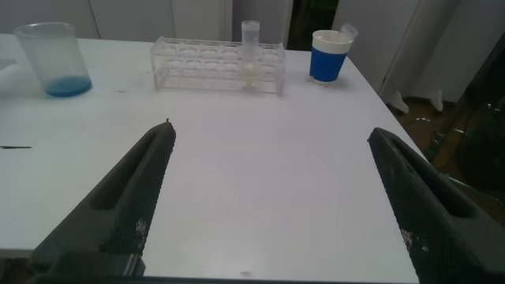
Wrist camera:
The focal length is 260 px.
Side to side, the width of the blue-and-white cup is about 6 centimeters.
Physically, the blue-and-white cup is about 10 centimeters in length.
